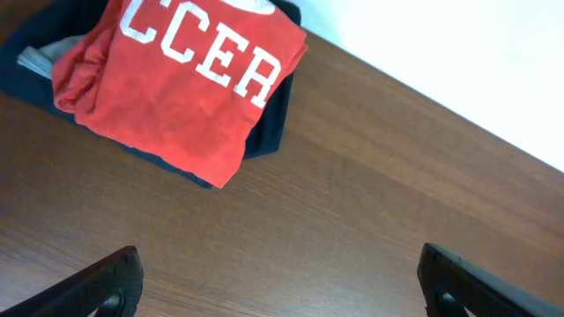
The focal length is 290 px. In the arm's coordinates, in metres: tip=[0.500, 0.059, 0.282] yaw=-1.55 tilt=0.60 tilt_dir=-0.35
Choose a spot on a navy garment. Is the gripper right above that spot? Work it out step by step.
Navy garment: pixel (69, 18)
Where the gripper would land: (229, 205)
Offset right in the image ~ -0.177 m
Offset up in the image ~ 0.203 m
Image right, in the arm's axes = (cos(yaw), sin(yaw)) = (cos(-1.55), sin(-1.55)) = (0.021, -1.000)
Image up, in the arm's axes = (-sin(yaw), cos(yaw)) = (1.000, 0.021)
Move = offset right * image right + offset up * image up = -0.177 * (0.021, -1.000) + 0.203 * (1.000, 0.021) = (0.199, 0.181) m
Goal = tip + move = (0.500, 0.059) + (0.199, 0.181) = (0.699, 0.240) m
Distance to move = sqrt(0.199**2 + 0.181**2) = 0.269 m
Lined up (within 0.02 m)? 0.269 >= 0.02, so no
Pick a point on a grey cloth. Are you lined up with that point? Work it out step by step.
Grey cloth: pixel (38, 60)
Where the gripper would land: (229, 205)
Offset right in the image ~ -0.189 m
Offset up in the image ~ 0.144 m
Image right, in the arm's axes = (cos(yaw), sin(yaw)) = (cos(-1.55), sin(-1.55)) = (0.021, -1.000)
Image up, in the arm's axes = (-sin(yaw), cos(yaw)) = (1.000, 0.021)
Move = offset right * image right + offset up * image up = -0.189 * (0.021, -1.000) + 0.144 * (1.000, 0.021) = (0.140, 0.192) m
Goal = tip + move = (0.500, 0.059) + (0.140, 0.192) = (0.640, 0.251) m
Distance to move = sqrt(0.140**2 + 0.192**2) = 0.238 m
Lined up (within 0.02 m)? 0.238 >= 0.02, so no
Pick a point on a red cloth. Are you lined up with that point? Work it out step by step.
Red cloth: pixel (136, 92)
Where the gripper would land: (229, 205)
Offset right in the image ~ -0.093 m
Offset up in the image ~ 0.109 m
Image right, in the arm's axes = (cos(yaw), sin(yaw)) = (cos(-1.55), sin(-1.55)) = (0.021, -1.000)
Image up, in the arm's axes = (-sin(yaw), cos(yaw)) = (1.000, 0.021)
Move = offset right * image right + offset up * image up = -0.093 * (0.021, -1.000) + 0.109 * (1.000, 0.021) = (0.107, 0.095) m
Goal = tip + move = (0.500, 0.059) + (0.107, 0.095) = (0.607, 0.154) m
Distance to move = sqrt(0.107**2 + 0.095**2) = 0.143 m
Lined up (within 0.02 m)? 0.143 >= 0.02, so no
